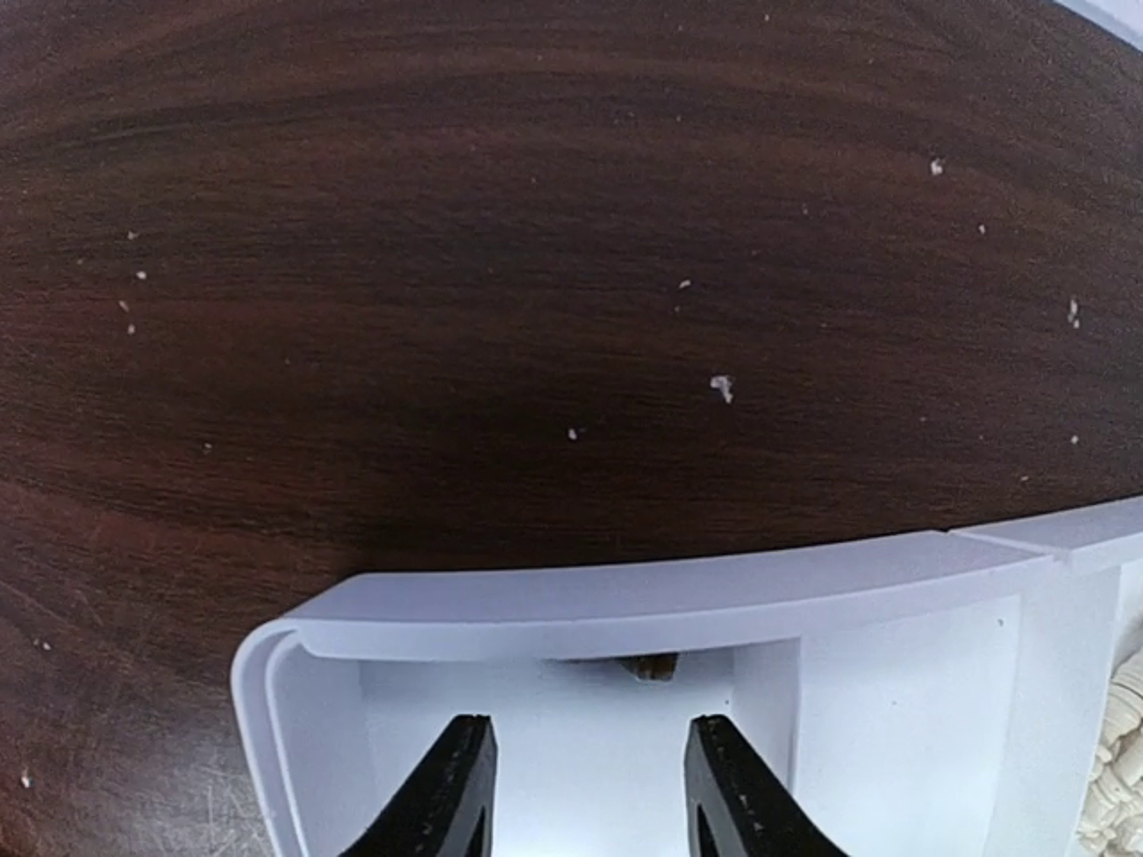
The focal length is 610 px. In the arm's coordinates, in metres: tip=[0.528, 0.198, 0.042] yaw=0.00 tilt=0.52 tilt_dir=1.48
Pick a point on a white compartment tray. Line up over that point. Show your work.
White compartment tray: at (915, 677)
Spot straight below the gripper: (584, 705)
Error right in the image ≈ 0.077 m
Error up in the image ≈ -0.003 m
Image right, in the arm's axes = (cos(yaw), sin(yaw)) = (cos(0.00), sin(0.00)) = (1.000, 0.000)
Image up, in the arm's axes = (-sin(yaw), cos(yaw)) = (0.000, 1.000)
Move = error right × image right + error up × image up = 0.077 × (1.000, 0.000) + (-0.003) × (0.000, 1.000) = (0.077, -0.003) m
New position = tip + move = (0.528, 0.198) + (0.077, -0.003) = (0.605, 0.195) m
Length of the move = √(0.077² + (-0.003)²) = 0.077 m
Lined up before moving (within 0.02 m)? 0.077 ≥ 0.02, so no
